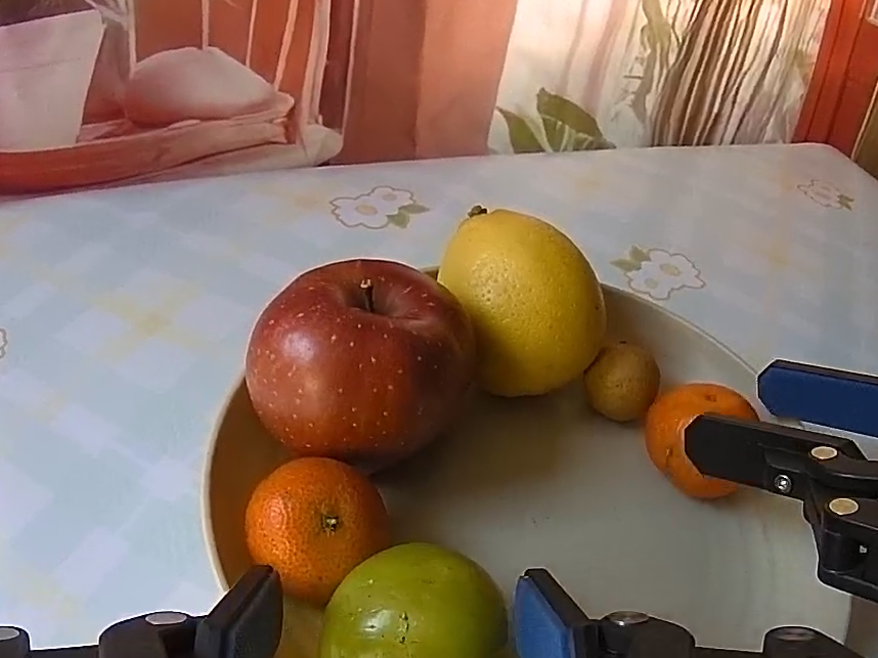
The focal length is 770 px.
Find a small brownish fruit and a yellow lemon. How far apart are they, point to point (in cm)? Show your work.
Small brownish fruit: pixel (622, 380), depth ≈ 23.7 cm
Yellow lemon: pixel (525, 302), depth ≈ 22.1 cm
Gap in the image plane ≈ 4.1 cm
Depth gap = 23.7 - 22.1 = 1.6 cm
Distance = √(gap in the image plane² + depth gap²) = √(4.1² + 1.6²) = 4.4 cm
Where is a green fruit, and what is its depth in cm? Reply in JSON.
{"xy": [414, 640], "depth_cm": 14.8}
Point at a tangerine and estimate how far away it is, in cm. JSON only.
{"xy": [669, 441], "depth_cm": 21.9}
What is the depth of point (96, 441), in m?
0.23
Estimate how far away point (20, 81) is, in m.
0.36
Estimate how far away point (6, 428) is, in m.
0.23
